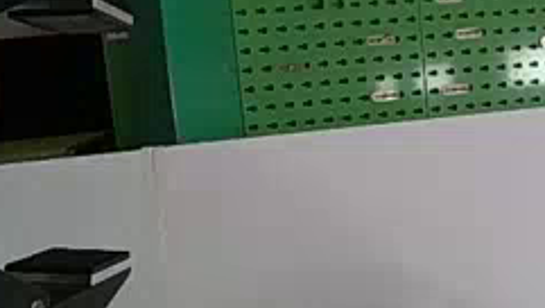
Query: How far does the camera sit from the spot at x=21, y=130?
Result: 1.42 meters.
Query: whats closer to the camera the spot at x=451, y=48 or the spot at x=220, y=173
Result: The spot at x=220, y=173.
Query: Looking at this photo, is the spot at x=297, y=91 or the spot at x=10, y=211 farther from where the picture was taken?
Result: The spot at x=297, y=91.
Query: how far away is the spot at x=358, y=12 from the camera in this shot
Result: 1.29 meters.
